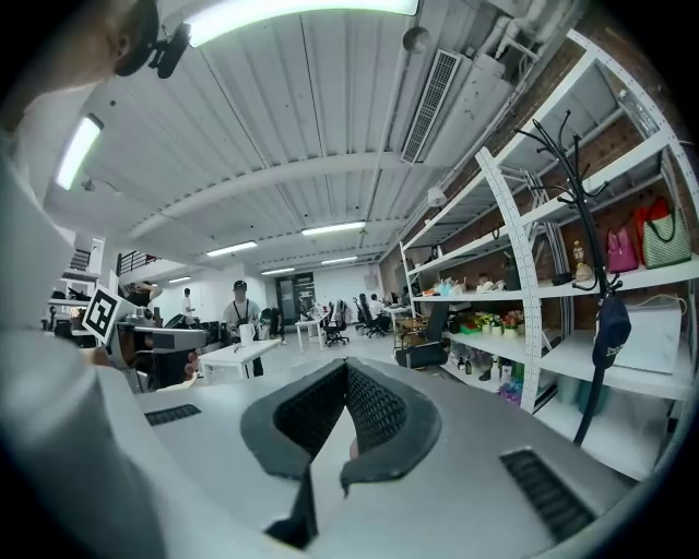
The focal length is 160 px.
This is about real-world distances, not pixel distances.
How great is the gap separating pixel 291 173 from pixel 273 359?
3.81m

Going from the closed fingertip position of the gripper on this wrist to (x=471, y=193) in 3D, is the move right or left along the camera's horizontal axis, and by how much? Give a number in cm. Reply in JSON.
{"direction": "right", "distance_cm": 108.3}

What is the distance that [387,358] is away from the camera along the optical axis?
2.83 m

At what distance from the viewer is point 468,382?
1.24 m

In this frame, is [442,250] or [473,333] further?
[442,250]

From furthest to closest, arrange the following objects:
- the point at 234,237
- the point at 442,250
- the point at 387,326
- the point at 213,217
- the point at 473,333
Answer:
the point at 387,326 > the point at 234,237 > the point at 213,217 > the point at 442,250 > the point at 473,333

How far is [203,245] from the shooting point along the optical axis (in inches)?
134.50

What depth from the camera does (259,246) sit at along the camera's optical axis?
4.05 metres

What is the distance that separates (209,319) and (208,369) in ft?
15.33

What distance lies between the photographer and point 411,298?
8.625ft

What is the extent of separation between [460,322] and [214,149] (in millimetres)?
3478

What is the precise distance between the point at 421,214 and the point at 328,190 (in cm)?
190.4

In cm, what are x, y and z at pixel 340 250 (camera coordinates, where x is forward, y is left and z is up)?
(564.3, 15.3, 86.0)

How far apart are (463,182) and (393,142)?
1.08m

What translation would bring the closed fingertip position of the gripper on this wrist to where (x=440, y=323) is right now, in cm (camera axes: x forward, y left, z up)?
(143.1, -100.1, -44.7)

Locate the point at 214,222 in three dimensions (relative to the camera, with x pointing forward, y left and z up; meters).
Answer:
(2.687, 2.559, 1.052)

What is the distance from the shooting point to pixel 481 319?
1406 mm

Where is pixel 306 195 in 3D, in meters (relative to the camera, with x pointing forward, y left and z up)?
(2.621, 0.650, 1.354)

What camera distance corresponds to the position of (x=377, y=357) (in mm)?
2985

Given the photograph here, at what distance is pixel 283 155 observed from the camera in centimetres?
171.4

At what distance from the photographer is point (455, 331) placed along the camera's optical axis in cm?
159.1

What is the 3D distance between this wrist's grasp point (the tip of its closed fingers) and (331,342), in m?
4.74

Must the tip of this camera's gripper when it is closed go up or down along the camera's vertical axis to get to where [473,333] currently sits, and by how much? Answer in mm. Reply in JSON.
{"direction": "down", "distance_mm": 560}

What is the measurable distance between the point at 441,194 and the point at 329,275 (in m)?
4.43

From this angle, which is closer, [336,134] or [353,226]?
[336,134]

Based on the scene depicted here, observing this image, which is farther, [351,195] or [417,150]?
[351,195]

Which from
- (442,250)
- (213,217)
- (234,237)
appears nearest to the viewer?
(442,250)
